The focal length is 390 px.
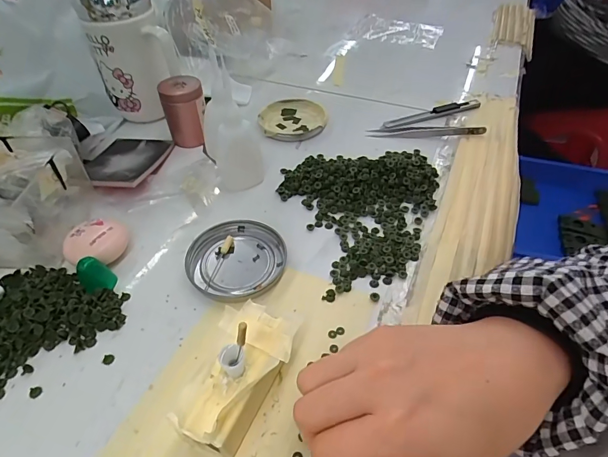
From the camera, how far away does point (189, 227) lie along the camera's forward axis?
0.349m

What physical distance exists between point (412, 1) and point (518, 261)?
0.777m

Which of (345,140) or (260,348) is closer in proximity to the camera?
(260,348)

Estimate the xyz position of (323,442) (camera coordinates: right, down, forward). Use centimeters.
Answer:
(0.9, 10.2, 18.6)

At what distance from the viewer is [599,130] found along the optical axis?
3.643ft

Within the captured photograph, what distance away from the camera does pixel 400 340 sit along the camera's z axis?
20.7 cm

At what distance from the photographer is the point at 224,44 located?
516 millimetres

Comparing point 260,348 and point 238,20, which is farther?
point 238,20

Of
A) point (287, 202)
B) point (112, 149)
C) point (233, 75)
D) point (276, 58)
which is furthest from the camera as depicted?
point (276, 58)

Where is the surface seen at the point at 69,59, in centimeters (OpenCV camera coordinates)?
(-26.0, -18.7, 43.3)

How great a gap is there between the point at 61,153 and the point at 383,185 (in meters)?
0.285

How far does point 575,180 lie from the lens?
1.016 meters

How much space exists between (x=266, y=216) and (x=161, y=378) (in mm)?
162

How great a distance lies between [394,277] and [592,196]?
980 millimetres

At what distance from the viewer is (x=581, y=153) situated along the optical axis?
1507 millimetres

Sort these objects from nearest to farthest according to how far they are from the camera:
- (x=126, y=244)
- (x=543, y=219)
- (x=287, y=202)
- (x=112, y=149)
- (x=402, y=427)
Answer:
(x=402, y=427), (x=126, y=244), (x=287, y=202), (x=112, y=149), (x=543, y=219)

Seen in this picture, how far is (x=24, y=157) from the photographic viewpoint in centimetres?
31.6

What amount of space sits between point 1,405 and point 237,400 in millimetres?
159

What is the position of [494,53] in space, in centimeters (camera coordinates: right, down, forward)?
(29.0, -26.7, 59.5)

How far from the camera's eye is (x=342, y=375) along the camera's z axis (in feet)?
0.650

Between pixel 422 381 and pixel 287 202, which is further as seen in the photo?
pixel 287 202

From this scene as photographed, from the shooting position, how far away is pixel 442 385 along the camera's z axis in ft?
0.584

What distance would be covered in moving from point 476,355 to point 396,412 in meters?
0.054
